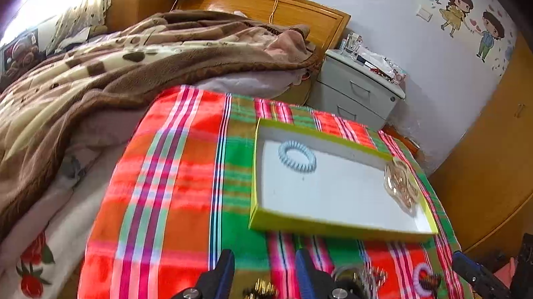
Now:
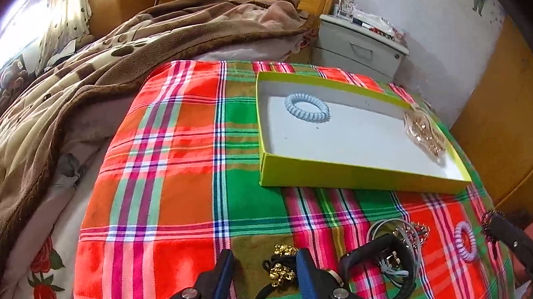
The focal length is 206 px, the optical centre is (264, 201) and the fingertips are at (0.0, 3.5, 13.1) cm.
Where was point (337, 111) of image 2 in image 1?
[324, 161]
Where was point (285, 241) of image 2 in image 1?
[263, 277]
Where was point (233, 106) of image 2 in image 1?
[233, 146]
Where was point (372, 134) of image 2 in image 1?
[351, 186]
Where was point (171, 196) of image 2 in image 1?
[174, 227]
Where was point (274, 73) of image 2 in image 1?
[273, 120]
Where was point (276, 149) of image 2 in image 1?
[265, 196]
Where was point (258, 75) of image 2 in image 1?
[259, 122]
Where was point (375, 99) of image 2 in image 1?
[361, 151]
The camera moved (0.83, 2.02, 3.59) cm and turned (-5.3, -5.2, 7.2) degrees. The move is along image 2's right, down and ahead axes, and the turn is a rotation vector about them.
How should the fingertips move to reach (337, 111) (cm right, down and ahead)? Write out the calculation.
In image 1: (324, 161)
Lens distortion: too large to triangulate
Estimated depth ≈ 23.2 cm
Right of the camera ≈ 9.3 cm
Down from the camera ≈ -11.5 cm
Offset = (right, down, depth) - fingertips = (9.3, -11.5, 23.2) - (0.0, 3.5, 13.1) = (9.3, -15.0, 10.1) cm
Would the fingertips close on that exact spot? no
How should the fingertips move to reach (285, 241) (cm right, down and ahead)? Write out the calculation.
In image 1: (263, 277)
Lens distortion: too large to triangulate
Estimated depth ≈ 13.6 cm
Right of the camera = (x - centre x) · depth / focal length = (285 - 264) · 13.6 / 206 = 1.4 cm
Down from the camera = (y - centre y) · depth / focal length = (241 - 201) · 13.6 / 206 = 2.6 cm
Offset = (right, down, depth) - fingertips = (1.4, 2.6, 13.6) - (0.0, 3.5, 13.1) = (1.4, -0.9, 0.5) cm
Would the fingertips close on that exact spot? maybe
